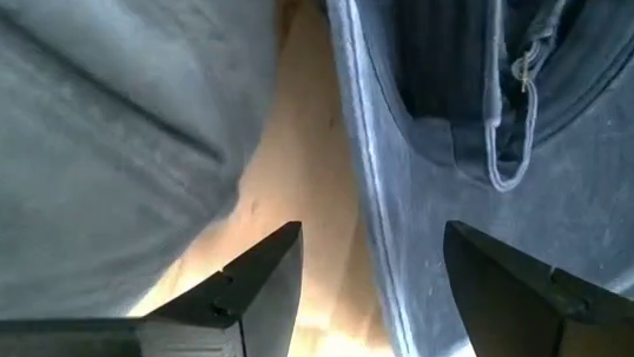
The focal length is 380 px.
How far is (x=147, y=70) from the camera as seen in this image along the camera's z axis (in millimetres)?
97

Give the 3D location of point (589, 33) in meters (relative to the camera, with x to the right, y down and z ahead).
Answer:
(0.116, -0.062, 0.152)

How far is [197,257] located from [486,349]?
0.269ft

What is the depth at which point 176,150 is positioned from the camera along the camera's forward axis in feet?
0.331

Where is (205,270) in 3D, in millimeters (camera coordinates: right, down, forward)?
(-33, 28, 118)

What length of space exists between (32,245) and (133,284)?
2.4 centimetres

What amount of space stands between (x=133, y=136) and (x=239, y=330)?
0.062 meters

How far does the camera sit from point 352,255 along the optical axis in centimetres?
14.0

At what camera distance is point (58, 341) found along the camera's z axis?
0.036 m

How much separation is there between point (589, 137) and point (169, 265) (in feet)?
0.565

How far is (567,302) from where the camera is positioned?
0.194 feet

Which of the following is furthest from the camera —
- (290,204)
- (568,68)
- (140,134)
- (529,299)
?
(568,68)

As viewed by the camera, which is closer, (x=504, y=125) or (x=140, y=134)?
(x=140, y=134)

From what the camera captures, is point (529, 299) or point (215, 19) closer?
point (529, 299)

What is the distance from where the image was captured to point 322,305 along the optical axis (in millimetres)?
133

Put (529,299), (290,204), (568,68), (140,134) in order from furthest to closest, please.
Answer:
(568,68) > (290,204) > (140,134) > (529,299)

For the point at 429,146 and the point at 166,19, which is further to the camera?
the point at 429,146

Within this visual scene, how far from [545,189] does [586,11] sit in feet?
0.257

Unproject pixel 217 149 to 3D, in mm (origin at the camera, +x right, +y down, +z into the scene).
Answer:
(-27, -8, 105)

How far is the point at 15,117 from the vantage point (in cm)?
9.2

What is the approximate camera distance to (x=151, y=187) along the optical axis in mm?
100

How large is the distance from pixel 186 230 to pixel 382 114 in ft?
0.206

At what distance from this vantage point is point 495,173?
136 mm
